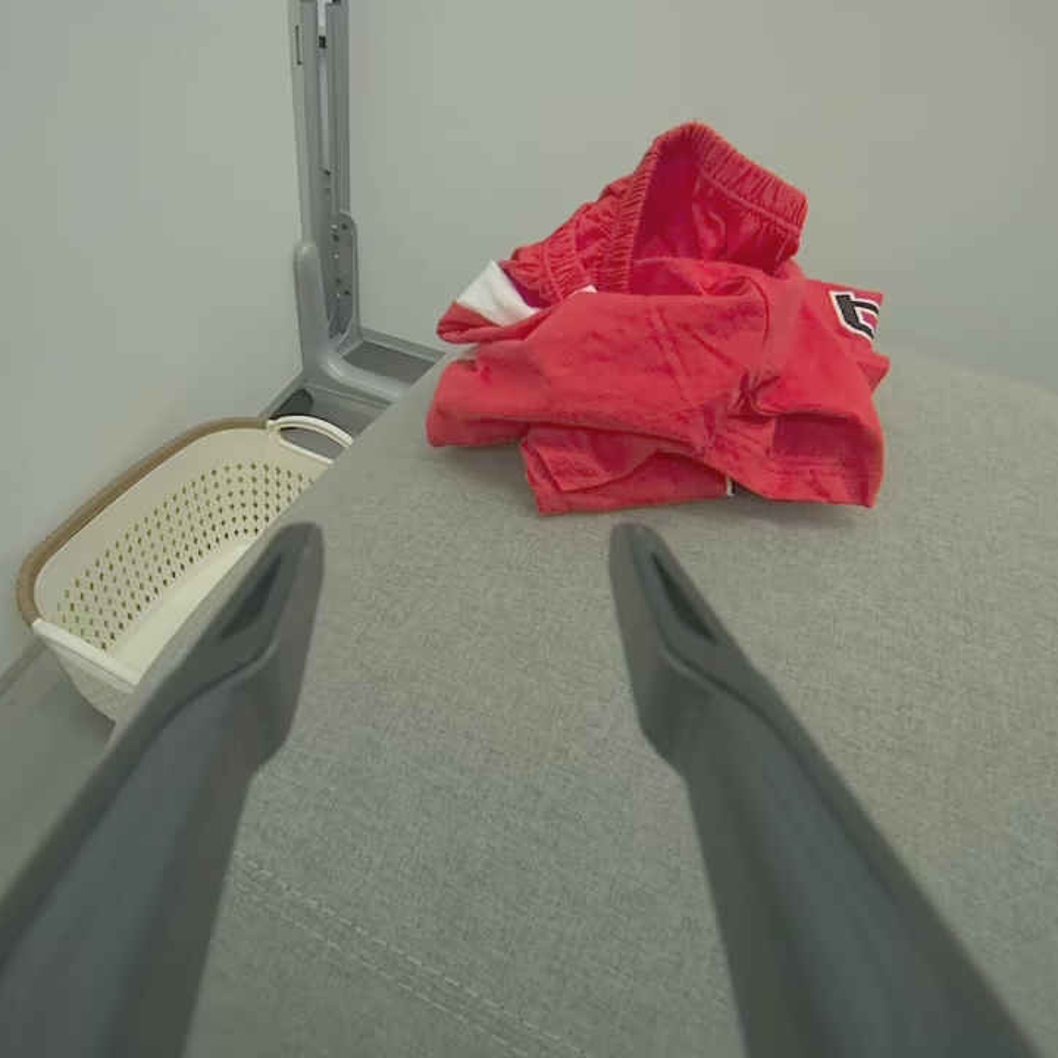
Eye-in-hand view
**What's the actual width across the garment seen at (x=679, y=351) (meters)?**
About 0.224 meters, judging by the image.

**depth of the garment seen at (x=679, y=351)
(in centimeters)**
Depth: 28.5 centimeters.

